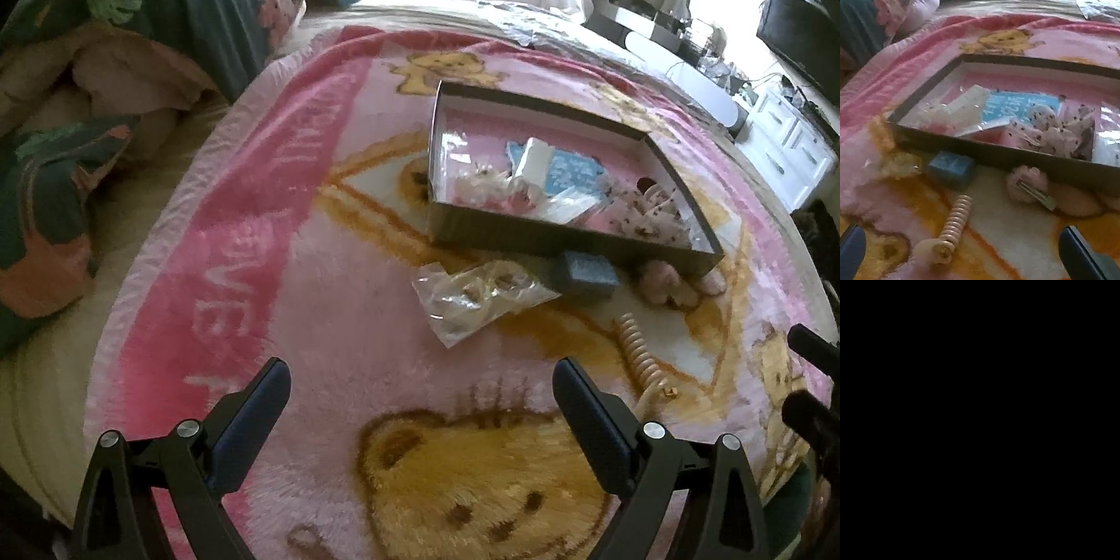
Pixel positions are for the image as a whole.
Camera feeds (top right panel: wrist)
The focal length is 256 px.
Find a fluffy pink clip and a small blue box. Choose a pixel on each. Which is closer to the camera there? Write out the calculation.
Fluffy pink clip: pixel (1027, 188), depth: about 23.1 cm
Small blue box: pixel (952, 169), depth: about 26.0 cm
Depths: 23.1 < 26.0
Closer: fluffy pink clip
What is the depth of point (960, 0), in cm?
113.0
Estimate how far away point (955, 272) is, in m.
0.197
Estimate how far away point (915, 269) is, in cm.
20.4
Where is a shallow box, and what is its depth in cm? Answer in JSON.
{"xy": [923, 136], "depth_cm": 30.1}
